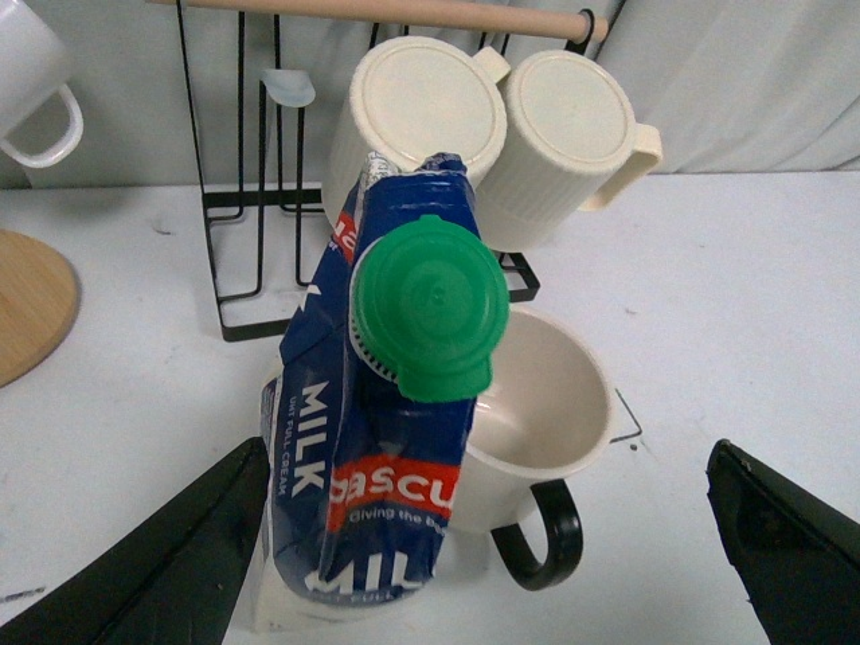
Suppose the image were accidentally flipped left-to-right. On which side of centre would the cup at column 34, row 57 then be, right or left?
right
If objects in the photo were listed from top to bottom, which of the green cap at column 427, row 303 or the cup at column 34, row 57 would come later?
the green cap
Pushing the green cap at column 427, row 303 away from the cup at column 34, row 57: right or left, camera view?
right
